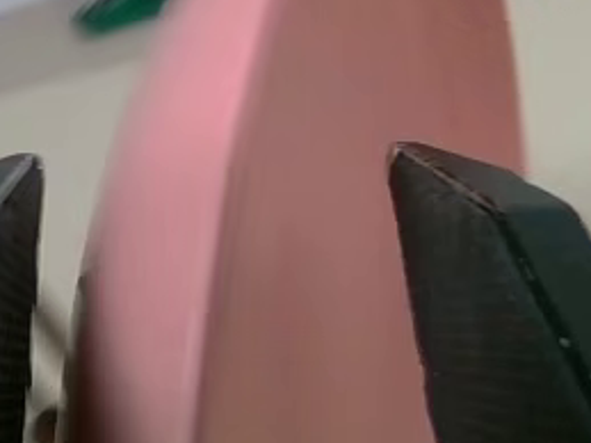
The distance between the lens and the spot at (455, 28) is 191 mm.
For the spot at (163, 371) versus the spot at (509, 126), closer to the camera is the spot at (163, 371).
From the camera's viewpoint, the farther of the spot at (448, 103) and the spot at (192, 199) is the spot at (448, 103).
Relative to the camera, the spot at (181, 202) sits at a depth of 77 mm.
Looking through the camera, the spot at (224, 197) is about 75 mm away.
